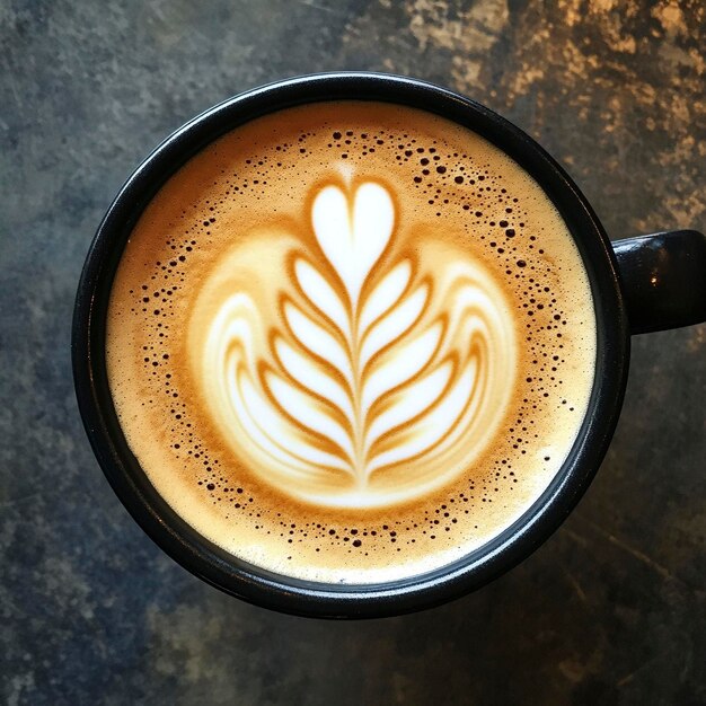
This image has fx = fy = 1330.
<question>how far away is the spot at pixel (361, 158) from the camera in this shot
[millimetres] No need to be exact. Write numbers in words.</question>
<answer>Two hundred twenty-five millimetres</answer>
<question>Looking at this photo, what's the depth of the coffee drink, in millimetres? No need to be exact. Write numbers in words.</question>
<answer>Two hundred twenty-three millimetres</answer>
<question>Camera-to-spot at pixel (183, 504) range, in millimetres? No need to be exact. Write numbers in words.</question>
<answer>Two hundred twenty-four millimetres</answer>
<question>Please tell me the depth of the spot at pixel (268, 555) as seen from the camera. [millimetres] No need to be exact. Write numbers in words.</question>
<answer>Two hundred twenty-four millimetres</answer>
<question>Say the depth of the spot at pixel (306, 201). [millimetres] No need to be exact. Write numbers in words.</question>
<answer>Two hundred twenty-four millimetres</answer>
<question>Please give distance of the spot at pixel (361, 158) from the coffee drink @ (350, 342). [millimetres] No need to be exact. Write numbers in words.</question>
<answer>Thirty-one millimetres</answer>
